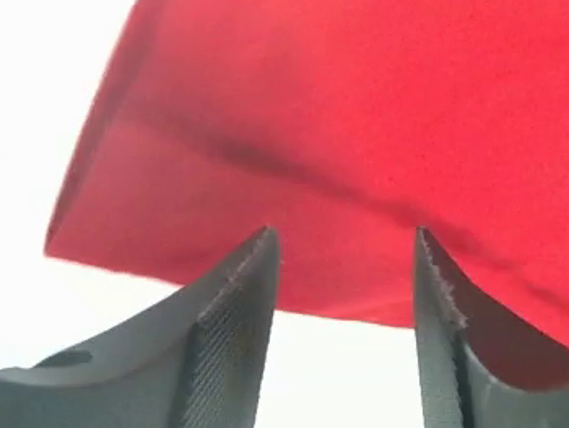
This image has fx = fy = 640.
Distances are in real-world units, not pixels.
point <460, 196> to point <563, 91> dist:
7.0 cm.
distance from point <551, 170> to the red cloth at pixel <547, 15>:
7.4 cm.
